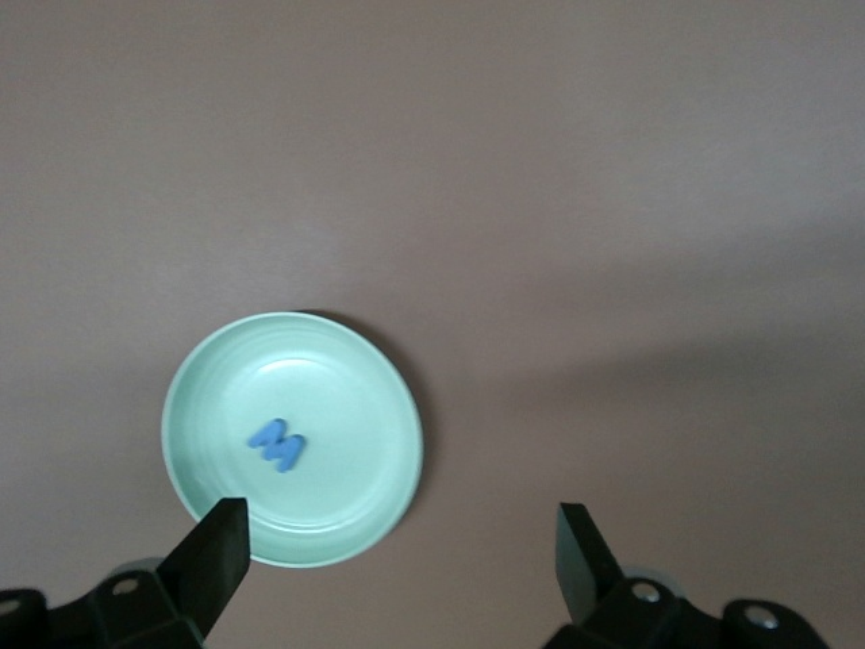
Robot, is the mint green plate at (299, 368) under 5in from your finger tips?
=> No.
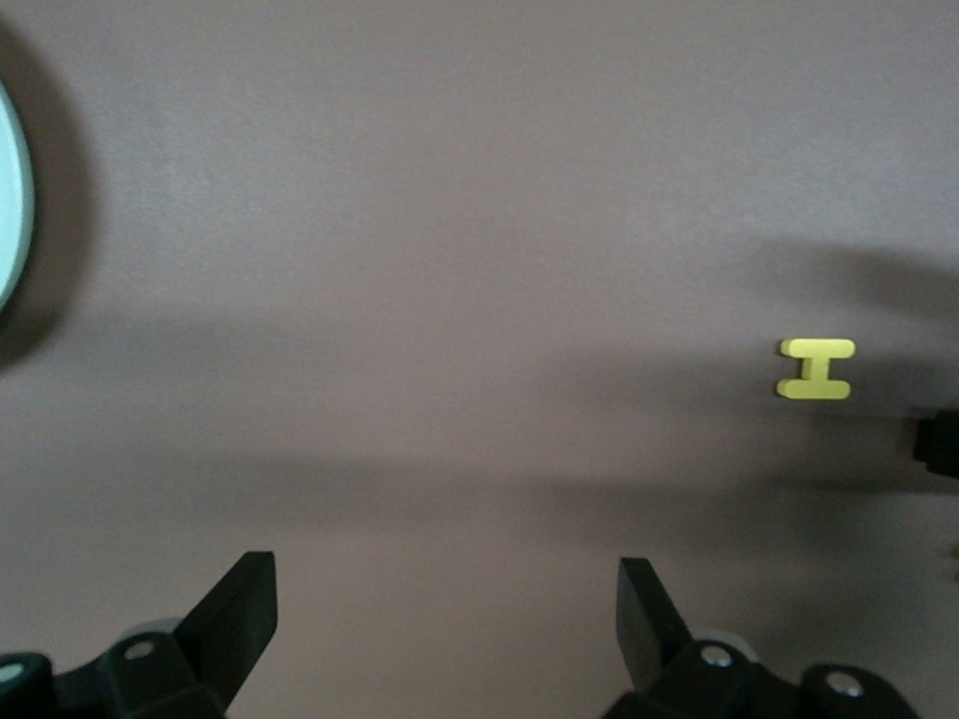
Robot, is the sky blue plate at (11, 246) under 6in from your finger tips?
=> No.
